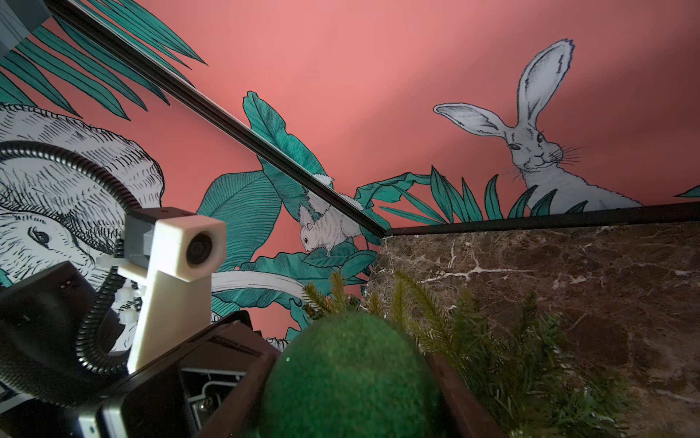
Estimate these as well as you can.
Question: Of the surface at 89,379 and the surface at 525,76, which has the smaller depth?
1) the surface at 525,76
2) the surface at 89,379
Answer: 2)

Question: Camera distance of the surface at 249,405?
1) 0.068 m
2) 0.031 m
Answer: 1)

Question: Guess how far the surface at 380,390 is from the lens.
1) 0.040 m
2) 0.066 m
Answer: 2)

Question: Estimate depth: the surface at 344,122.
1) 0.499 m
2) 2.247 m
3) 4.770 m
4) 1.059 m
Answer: 1)

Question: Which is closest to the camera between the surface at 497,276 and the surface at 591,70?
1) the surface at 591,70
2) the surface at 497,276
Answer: 1)

